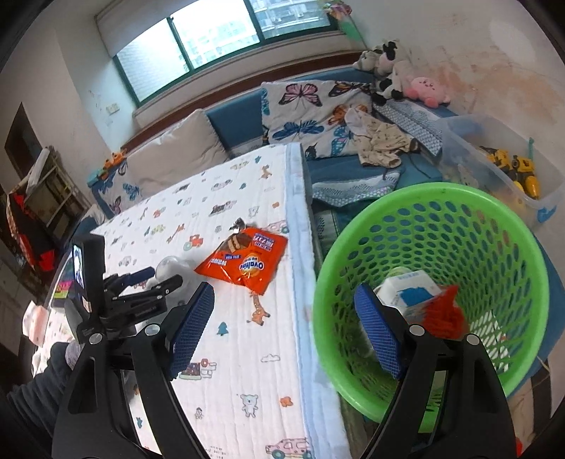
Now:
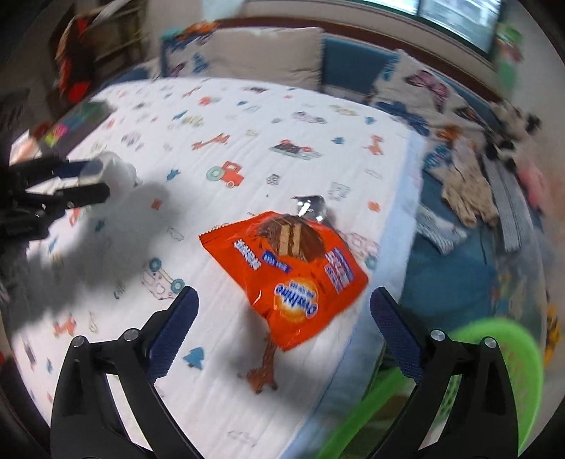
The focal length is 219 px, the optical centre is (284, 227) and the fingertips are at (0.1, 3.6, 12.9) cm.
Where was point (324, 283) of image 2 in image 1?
[258, 250]
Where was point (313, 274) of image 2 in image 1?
[251, 250]
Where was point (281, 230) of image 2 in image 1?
[228, 243]
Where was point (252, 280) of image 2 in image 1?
[227, 271]
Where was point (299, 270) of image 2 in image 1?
[245, 253]
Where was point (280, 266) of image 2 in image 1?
[236, 257]
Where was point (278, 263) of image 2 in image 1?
[234, 256]
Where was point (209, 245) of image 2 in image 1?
[200, 270]
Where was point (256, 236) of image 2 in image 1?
[218, 252]
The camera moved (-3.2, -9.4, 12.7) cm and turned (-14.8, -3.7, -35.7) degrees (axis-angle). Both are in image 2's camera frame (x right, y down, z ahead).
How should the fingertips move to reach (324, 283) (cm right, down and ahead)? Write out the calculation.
Same point in image 1: (258, 250)
Lens distortion: small
Without the rotation = (258, 250) rotated by (14.8, 3.7, 35.7) degrees = (280, 181)
Parallax in y = 181 - 283 = -102 px
Pixels from centre = 181 - 227 = -46 px
Depth = (focal length * move down - pixels from centre * move ahead) / parallax = (219 * (-9.4) - (-46) * 12.7) / (-102) = (-2058.6 - (-584.2)) / (-102) = -1474.4 / (-102) = 14.5 cm
Right of the camera ≈ 2.8 cm
Down from the camera ≈ 3.8 cm
From the fingertips = (right, down, depth) - fingertips = (2.8, 3.8, 14.5) - (0.1, 3.6, 12.9) = (2.7, 0.2, 1.6) cm
Between the fingers? maybe
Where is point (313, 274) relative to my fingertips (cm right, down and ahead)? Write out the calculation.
Same point in image 1: (251, 250)
Lens distortion: small
Without the rotation = (251, 250) rotated by (14.8, 3.7, 35.7) degrees = (274, 177)
Parallax in y = 177 - 274 = -97 px
Pixels from centre = 177 - 227 = -50 px
Depth = (focal length * move down - pixels from centre * move ahead) / parallax = (219 * (-9.4) - (-50) * 12.7) / (-97) = (-2058.6 - (-635)) / (-97) = -1423.6 / (-97) = 14.7 cm
Right of the camera = (x - centre x) * depth / focal length = (313 - 284) * 14.7 / 219 = 1.9 cm
Down from the camera = (y - centre y) * depth / focal length = (274 - 227) * 14.7 / 219 = 3.2 cm
From the fingertips = (right, down, depth) - fingertips = (1.9, 3.2, 14.7) - (0.1, 3.6, 12.9) = (1.8, -0.4, 1.8) cm
Between the fingers? no
